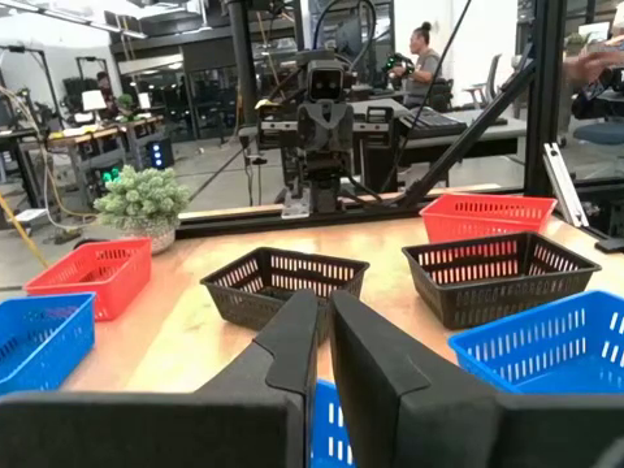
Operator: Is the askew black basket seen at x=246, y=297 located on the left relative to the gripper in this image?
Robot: Yep.
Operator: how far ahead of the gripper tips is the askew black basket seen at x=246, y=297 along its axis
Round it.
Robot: 29 cm.
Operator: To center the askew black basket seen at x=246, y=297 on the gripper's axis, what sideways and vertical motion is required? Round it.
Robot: Left: 5 cm; down: 15 cm.
